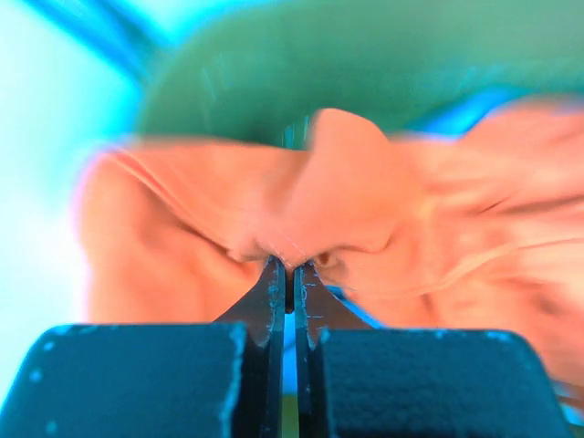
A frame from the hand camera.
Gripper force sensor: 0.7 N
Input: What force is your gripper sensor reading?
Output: My gripper force sensor is reading 0.7 N.
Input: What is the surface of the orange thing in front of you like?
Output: It is rumpled, with soft folds and creases.
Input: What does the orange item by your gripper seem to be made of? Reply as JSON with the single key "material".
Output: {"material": "fabric"}
Input: How far is the orange t-shirt near (182, 210) from where the picture was taken?
Output: 16.3 cm
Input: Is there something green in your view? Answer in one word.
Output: Yes
